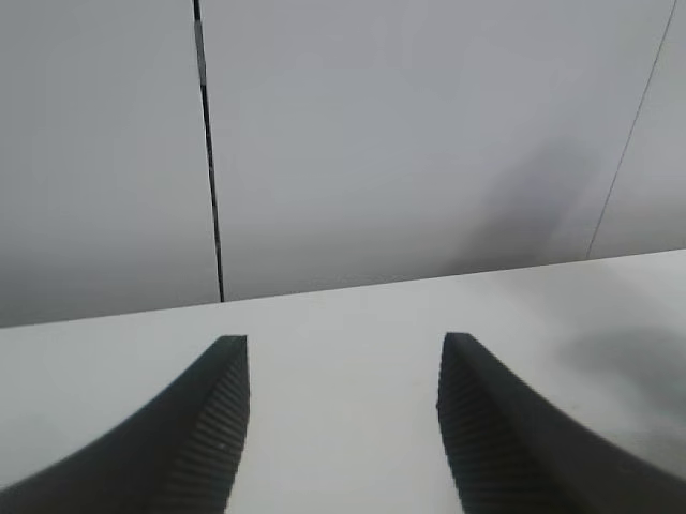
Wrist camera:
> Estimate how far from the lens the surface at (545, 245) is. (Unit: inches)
24.3
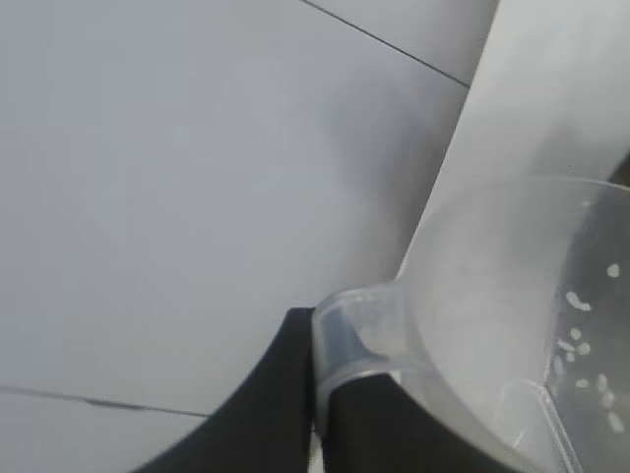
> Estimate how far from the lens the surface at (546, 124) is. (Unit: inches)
14.6
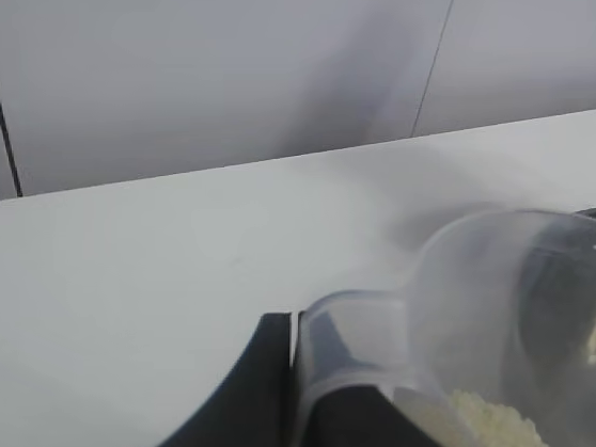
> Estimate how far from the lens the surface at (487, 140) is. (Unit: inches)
21.3
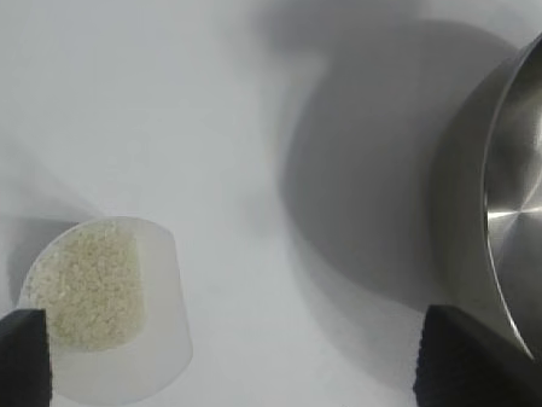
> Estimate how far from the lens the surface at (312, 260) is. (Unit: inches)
14.1
